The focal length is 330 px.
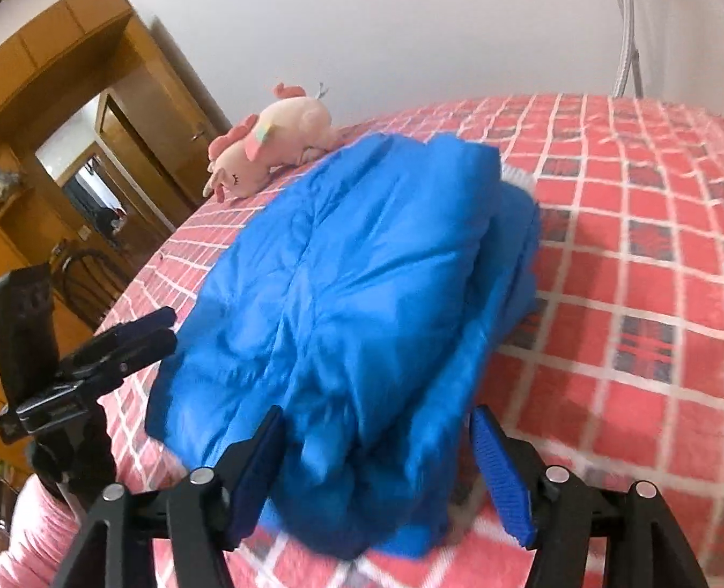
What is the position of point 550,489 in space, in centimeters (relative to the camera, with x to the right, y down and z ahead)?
(4.6, 4.7, 6.1)

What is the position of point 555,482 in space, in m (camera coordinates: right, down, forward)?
(0.048, 0.046, 0.062)

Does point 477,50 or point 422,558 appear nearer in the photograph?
point 422,558

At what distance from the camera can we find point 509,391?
0.538 feet

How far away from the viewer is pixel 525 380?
163 mm

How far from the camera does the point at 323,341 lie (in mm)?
119

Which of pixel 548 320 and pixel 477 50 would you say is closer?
pixel 548 320

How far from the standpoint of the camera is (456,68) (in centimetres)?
84.4

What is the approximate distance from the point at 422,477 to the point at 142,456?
32.9 centimetres

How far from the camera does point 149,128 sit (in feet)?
6.112

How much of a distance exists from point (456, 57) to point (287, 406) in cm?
110.5

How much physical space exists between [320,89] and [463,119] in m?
0.971

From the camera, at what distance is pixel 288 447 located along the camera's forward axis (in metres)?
0.103

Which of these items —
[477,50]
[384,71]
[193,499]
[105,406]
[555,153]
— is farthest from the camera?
[384,71]

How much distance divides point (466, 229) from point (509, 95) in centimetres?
53.8

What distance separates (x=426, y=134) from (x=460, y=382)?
45.6 cm

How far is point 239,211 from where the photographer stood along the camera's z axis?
606 mm

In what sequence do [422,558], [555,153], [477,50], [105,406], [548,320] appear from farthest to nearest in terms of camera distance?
[477,50]
[105,406]
[555,153]
[548,320]
[422,558]

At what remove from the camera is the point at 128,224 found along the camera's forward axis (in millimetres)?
3051

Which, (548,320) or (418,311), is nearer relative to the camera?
(418,311)

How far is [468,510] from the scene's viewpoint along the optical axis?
0.430 feet

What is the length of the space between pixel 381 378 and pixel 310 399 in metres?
0.026

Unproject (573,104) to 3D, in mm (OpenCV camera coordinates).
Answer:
(315, -301, 366)
